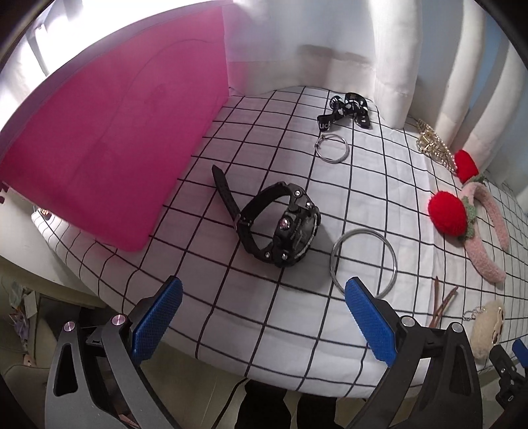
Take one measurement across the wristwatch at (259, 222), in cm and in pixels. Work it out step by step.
Physical size: about 5.7 cm
Opposite edges: (252, 254), (268, 187)
Size in the image = sqrt((268 - 252)^2 + (254 - 187)^2) = 69 px
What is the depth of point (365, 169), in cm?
21.7
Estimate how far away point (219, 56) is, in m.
0.208
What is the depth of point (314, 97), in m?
0.294
